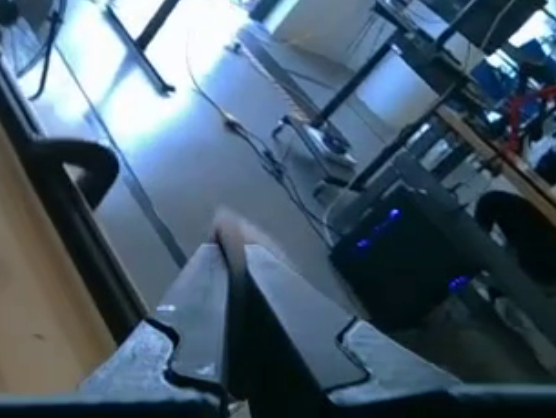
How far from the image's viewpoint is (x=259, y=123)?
3.70 meters

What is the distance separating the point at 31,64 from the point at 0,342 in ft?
6.67

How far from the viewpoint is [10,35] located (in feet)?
6.30

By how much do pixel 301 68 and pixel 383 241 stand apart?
8.770 ft

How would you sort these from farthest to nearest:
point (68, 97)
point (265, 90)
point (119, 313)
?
point (265, 90)
point (68, 97)
point (119, 313)

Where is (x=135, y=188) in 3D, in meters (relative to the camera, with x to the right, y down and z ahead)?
(-0.553, -0.078, 2.252)

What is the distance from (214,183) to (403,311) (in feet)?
3.40

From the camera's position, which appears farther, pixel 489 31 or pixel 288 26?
pixel 288 26

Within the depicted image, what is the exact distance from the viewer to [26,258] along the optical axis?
375mm

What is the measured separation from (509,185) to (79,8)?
2.41m

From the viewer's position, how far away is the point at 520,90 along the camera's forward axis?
129.57 inches

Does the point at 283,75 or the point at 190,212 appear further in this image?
the point at 283,75

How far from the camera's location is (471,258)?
9.128 feet

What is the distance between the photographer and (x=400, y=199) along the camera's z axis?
9.669 ft

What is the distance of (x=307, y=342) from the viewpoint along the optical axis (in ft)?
0.24

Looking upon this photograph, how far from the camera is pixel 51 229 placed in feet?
1.35

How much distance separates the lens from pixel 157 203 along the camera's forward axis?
2283 mm

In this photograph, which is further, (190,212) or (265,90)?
(265,90)

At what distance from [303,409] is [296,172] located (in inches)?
136.38

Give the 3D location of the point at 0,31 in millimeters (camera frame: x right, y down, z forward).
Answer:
(-936, -599, 1861)

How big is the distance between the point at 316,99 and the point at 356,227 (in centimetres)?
198.3

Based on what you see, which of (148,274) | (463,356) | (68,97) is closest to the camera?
(148,274)

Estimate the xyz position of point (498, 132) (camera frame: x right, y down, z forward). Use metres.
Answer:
(1.070, -0.387, 3.122)
